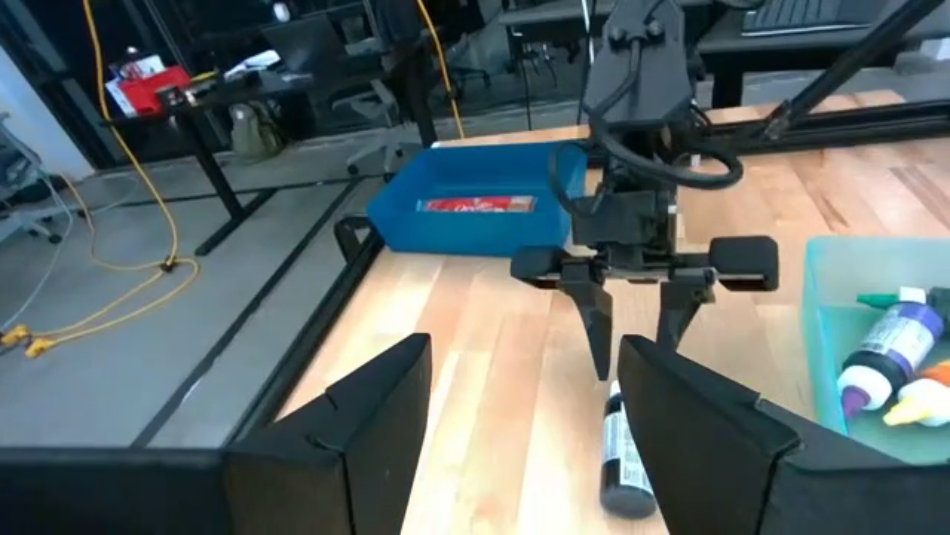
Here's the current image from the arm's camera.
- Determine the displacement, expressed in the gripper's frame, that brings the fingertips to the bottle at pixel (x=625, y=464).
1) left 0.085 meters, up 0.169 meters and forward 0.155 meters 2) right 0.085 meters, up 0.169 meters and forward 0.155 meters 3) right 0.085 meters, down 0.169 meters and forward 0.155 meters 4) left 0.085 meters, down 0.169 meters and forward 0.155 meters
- 3)
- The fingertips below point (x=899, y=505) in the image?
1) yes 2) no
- 2)
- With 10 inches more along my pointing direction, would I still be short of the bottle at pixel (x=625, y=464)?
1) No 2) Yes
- 1)
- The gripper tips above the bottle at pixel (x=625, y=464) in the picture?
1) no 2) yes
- 2)
